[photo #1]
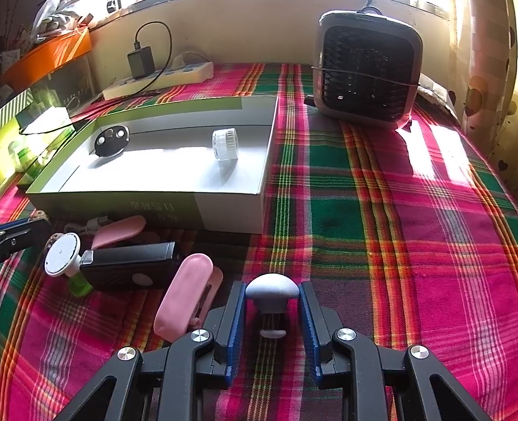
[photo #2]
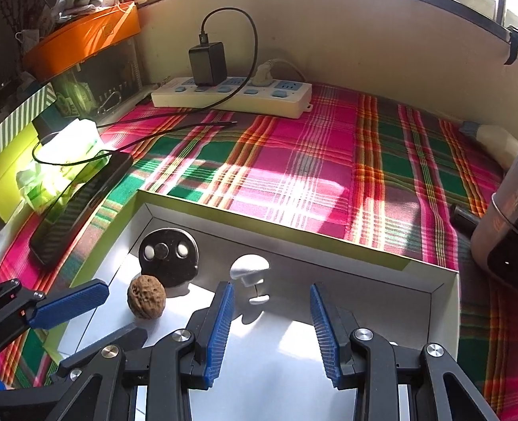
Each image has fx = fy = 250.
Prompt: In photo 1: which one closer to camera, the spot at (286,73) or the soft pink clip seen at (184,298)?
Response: soft pink clip seen at (184,298)

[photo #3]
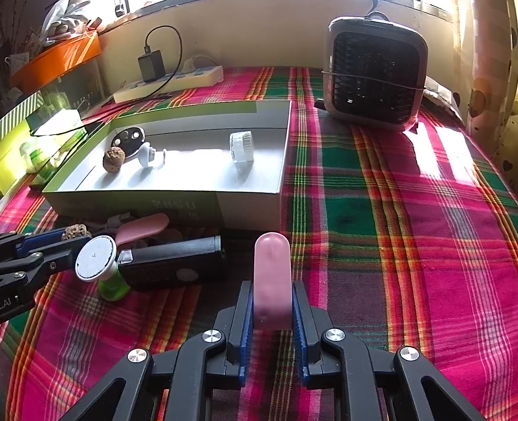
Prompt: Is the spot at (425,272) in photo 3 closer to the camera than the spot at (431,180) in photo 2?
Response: yes

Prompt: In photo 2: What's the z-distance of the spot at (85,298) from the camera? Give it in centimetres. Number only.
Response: 11.4

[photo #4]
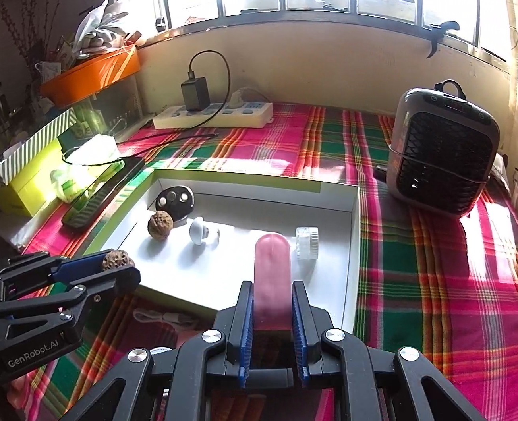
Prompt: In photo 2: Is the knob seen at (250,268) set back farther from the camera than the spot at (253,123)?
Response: no

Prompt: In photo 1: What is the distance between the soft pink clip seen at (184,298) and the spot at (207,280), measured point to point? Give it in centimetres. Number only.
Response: 1.4

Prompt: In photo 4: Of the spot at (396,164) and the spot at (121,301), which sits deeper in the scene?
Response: spot at (396,164)

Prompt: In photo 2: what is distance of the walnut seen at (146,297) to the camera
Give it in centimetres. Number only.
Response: 13.4

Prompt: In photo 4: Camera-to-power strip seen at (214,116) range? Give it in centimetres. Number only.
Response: 42.9

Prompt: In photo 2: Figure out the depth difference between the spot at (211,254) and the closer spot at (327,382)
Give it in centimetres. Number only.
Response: 6.2

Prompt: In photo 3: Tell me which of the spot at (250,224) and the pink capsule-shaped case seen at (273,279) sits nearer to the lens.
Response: pink capsule-shaped case seen at (273,279)

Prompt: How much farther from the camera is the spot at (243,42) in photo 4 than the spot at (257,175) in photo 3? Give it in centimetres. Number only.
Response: 23.0

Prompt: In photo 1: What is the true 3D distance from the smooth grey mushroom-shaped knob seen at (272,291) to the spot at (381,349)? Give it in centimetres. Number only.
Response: 5.5

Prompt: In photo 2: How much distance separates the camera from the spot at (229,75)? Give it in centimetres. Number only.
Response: 41.1

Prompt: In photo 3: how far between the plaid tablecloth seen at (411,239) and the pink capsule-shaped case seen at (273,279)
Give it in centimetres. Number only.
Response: 11.1

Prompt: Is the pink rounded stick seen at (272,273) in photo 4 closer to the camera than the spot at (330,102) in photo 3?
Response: yes

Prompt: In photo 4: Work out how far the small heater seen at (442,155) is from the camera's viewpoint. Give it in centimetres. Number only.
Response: 18.5

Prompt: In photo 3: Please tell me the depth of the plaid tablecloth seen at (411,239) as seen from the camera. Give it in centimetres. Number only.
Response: 15.1

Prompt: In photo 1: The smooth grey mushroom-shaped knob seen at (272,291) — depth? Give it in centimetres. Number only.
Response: 10.6

